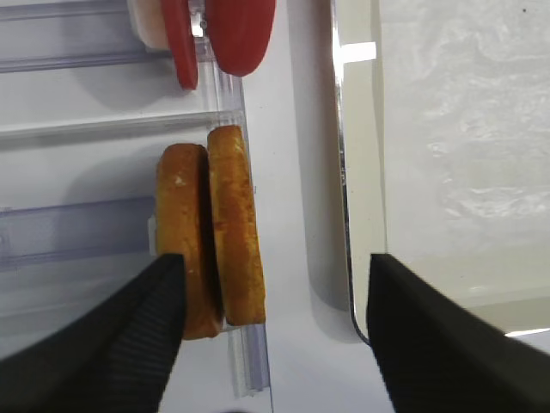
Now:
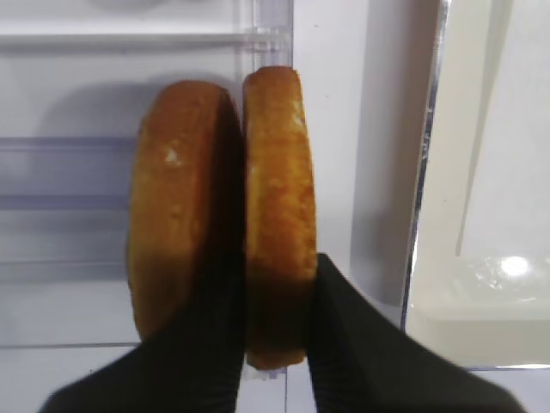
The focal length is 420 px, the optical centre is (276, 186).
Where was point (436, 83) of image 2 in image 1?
[341, 134]
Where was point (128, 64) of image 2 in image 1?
[132, 144]
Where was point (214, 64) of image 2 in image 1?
[193, 138]
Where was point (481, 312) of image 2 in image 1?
hidden
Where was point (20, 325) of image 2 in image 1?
hidden
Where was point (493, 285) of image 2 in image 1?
hidden
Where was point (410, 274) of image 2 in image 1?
[351, 272]
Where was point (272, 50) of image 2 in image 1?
[232, 124]
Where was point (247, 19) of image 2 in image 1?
[214, 107]
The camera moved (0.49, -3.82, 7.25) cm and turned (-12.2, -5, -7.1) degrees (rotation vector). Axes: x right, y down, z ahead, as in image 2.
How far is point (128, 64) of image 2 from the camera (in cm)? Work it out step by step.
Match in image 1: (132, 144)
Lens distortion: small
Corrected for the turn = (132, 144) rotated by (12.2, 5, 7.1) degrees = (178, 37)
Shift in x = 178 - 128 = 50 px
Pixels from centre = 178 - 276 = -98 px
Depth = (focal length * move right - pixels from centre * move ahead) / shift = (420 * 0.49 - (-98) * 7.25) / 50 = (205.8 - (-710.5)) / 50 = 916.3 / 50 = 18.3 cm
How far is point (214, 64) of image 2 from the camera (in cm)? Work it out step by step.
Match in image 1: (193, 138)
Lens distortion: small
Corrected for the turn = (193, 138) rotated by (12.2, 5, 7.1) degrees = (240, 37)
Shift in y = 37 - 64 = -27 px
Pixels from centre = 37 - 186 = -149 px
Depth = (focal length * move down - pixels from centre * move ahead) / shift = (420 * (-3.82) - (-149) * 7.25) / (-27) = (-1604.4 - (-1080.25)) / (-27) = -524.15 / (-27) = 19.4 cm
